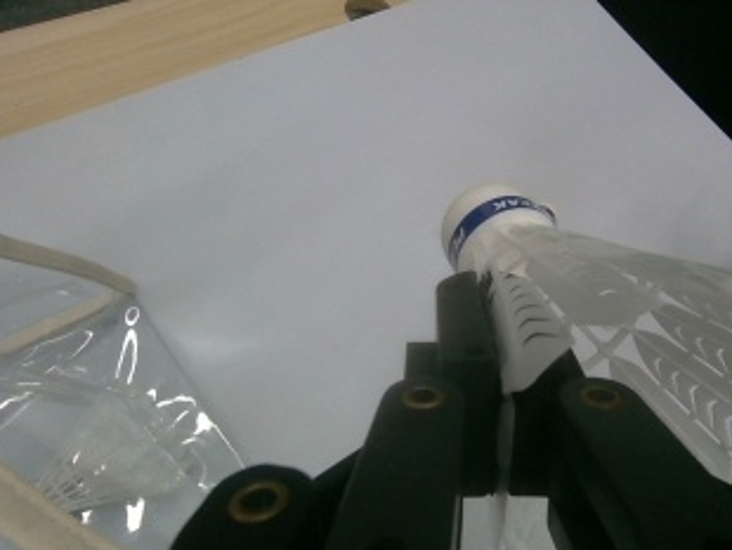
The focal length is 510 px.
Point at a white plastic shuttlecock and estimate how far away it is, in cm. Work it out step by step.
Position in the image: (121, 459)
Edge pixels: (71, 433), (158, 493)
Size in pixels = √((158 − 71)² + (493 − 433)²) = 106 px
Actual size ≈ 5.8 cm
Depth = focal length × actual size / size in pixels = 510 × 5.8 / 106 = 27.9 cm
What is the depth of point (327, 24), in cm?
47.4
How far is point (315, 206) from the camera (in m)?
0.377
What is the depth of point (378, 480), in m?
0.058
